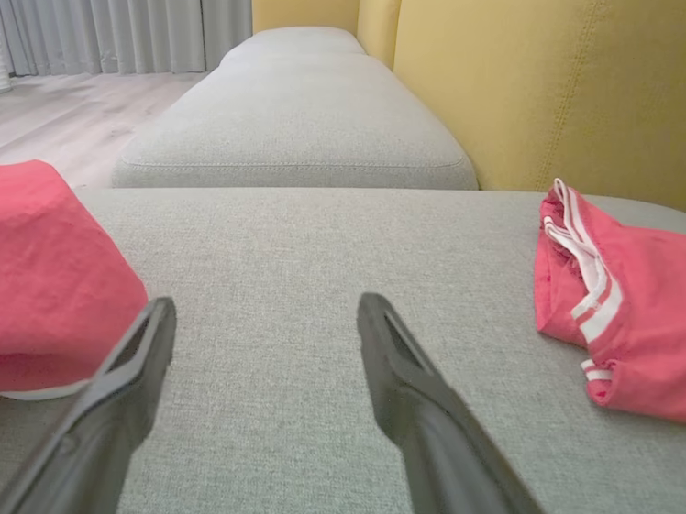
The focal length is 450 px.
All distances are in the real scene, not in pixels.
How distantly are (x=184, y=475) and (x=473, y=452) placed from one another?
0.147 meters

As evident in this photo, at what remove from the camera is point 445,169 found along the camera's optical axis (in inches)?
26.98

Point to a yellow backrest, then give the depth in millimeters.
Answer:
(590, 44), 551 millimeters

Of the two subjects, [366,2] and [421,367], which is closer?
[421,367]

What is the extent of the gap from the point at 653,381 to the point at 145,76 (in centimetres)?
383.1

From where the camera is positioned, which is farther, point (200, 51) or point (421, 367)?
point (200, 51)

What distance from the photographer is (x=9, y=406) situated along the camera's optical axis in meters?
0.188

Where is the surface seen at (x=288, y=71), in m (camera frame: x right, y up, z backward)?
(-0.137, 0.464, -1.134)

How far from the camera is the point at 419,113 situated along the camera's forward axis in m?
0.858

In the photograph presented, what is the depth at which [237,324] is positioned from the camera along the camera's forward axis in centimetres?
24.8

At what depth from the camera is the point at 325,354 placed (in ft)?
0.779

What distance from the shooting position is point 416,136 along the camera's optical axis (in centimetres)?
73.7

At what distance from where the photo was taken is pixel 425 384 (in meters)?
0.084

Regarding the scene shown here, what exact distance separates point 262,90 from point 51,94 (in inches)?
103.80

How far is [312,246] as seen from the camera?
1.089 ft

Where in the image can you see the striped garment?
(680, 338)

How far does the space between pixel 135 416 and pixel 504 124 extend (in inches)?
27.17

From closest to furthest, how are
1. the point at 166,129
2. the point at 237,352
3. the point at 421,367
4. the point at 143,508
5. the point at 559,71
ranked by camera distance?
1. the point at 421,367
2. the point at 143,508
3. the point at 237,352
4. the point at 559,71
5. the point at 166,129

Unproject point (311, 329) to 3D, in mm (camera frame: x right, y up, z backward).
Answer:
(-18, -41, -252)
